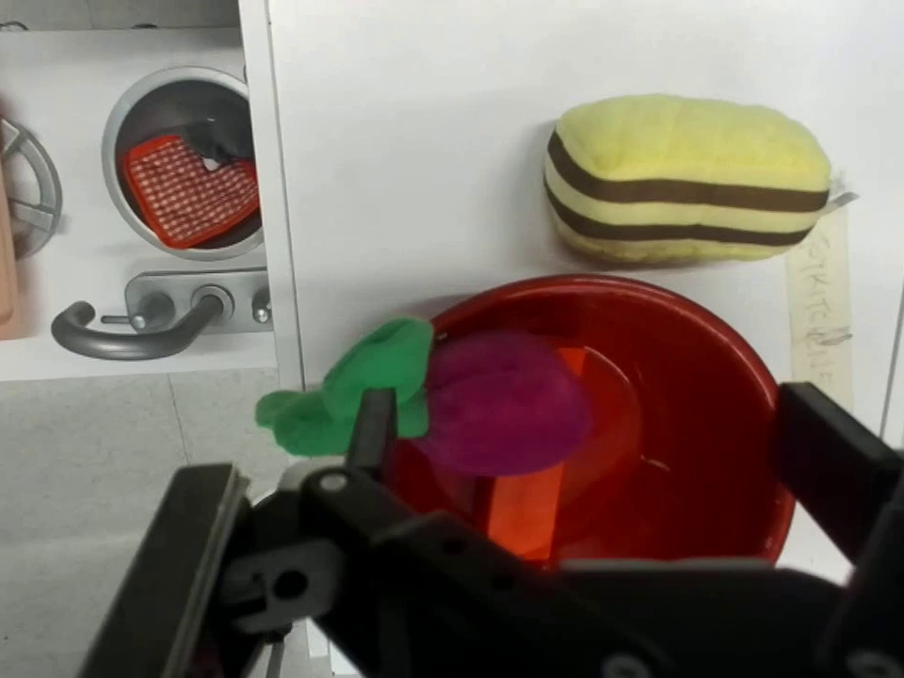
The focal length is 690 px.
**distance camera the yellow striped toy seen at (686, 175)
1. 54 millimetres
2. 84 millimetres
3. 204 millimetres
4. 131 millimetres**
3. 204 millimetres

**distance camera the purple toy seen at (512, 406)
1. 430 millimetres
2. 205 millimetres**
2. 205 millimetres

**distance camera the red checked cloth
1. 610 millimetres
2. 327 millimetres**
1. 610 millimetres

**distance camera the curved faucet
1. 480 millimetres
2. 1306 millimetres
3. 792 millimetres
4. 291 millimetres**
1. 480 millimetres

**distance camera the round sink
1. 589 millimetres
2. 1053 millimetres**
1. 589 millimetres

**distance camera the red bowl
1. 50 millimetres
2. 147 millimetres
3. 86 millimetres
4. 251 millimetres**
4. 251 millimetres

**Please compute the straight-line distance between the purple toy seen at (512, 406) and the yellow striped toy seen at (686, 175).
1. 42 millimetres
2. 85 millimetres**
2. 85 millimetres

